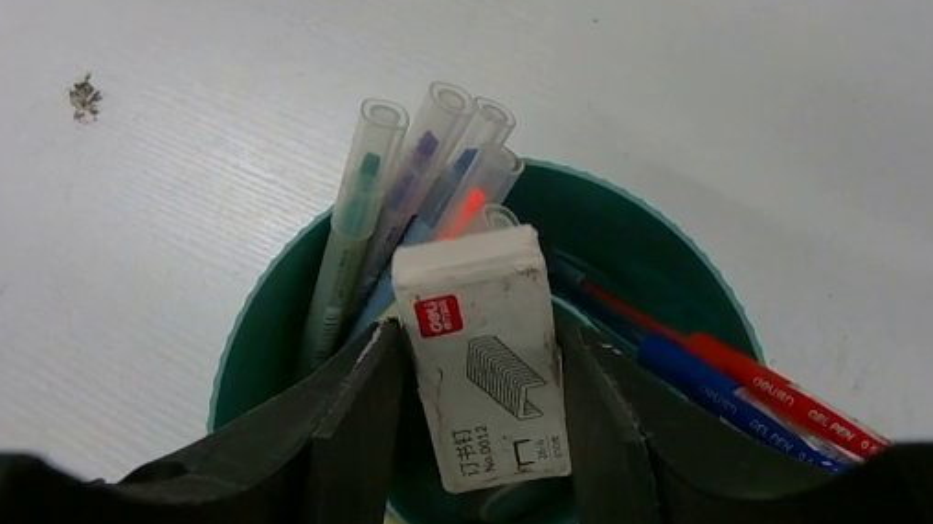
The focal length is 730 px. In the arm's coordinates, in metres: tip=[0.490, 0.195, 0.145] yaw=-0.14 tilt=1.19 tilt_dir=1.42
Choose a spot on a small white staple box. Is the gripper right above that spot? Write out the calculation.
Small white staple box: pixel (474, 291)
Where the gripper would land: (478, 339)
Error right in the image ≈ -0.002 m
Error up in the image ≈ 0.005 m
Image right, in the arm's axes = (cos(yaw), sin(yaw)) = (cos(-0.14), sin(-0.14)) = (0.990, -0.140)
Image up, in the arm's axes = (-sin(yaw), cos(yaw)) = (0.140, 0.990)
Move = error right × image right + error up × image up = -0.002 × (0.990, -0.140) + 0.005 × (0.140, 0.990) = (-0.001, 0.005) m
New position = tip + move = (0.490, 0.195) + (-0.001, 0.005) = (0.489, 0.200) m
Length of the move = √((-0.001)² + 0.005²) = 0.005 m
Lined up (within 0.02 m)? 0.005 < 0.02, so yes
